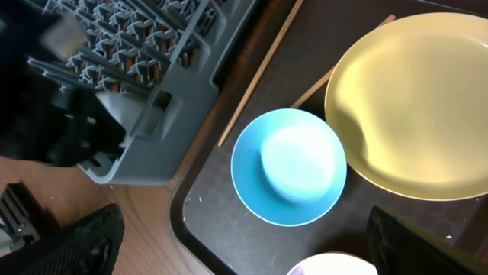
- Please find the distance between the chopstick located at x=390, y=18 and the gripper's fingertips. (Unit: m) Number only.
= 0.296
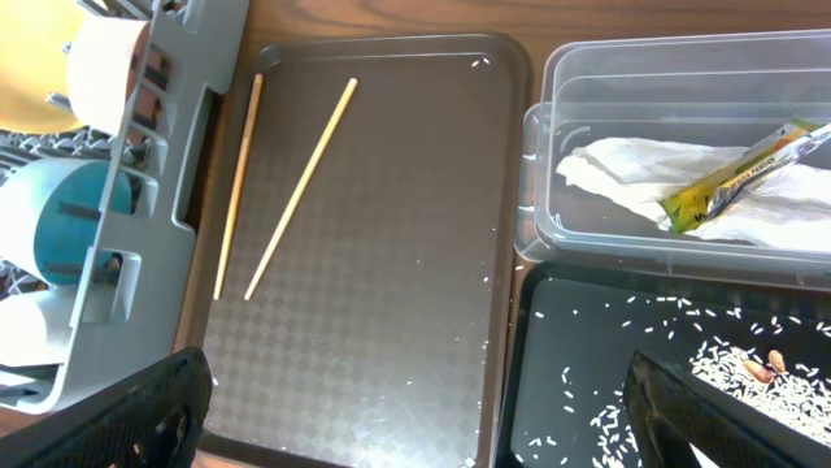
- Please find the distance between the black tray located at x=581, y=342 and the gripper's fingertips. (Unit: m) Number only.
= 0.275
